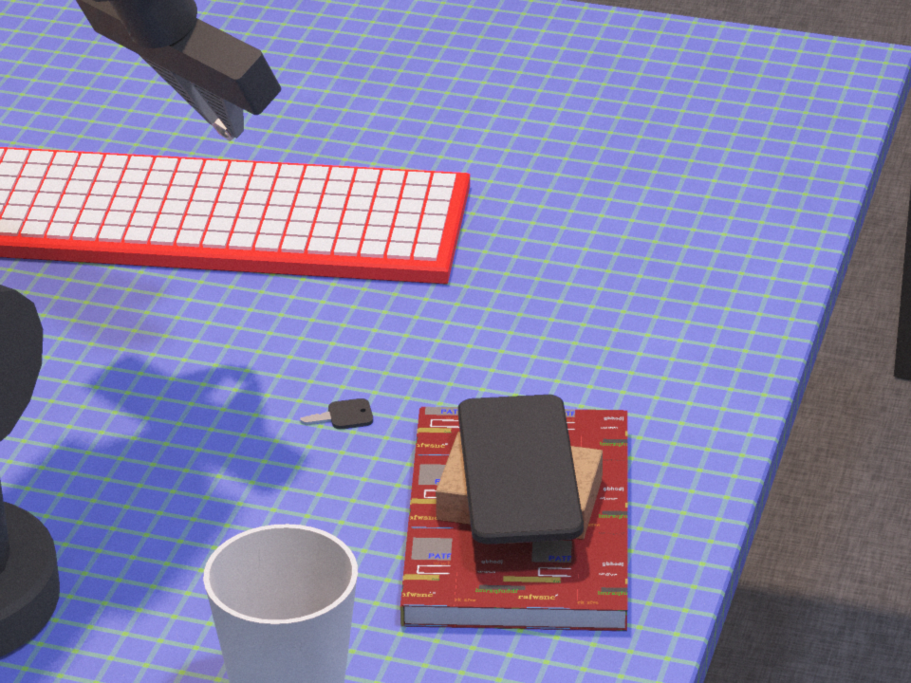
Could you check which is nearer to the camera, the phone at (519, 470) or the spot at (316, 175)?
phone at (519, 470)
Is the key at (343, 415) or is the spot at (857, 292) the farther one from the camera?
spot at (857, 292)
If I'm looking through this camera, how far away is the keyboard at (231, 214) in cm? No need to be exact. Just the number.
212
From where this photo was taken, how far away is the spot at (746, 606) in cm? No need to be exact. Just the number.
276
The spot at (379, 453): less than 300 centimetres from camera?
Yes.
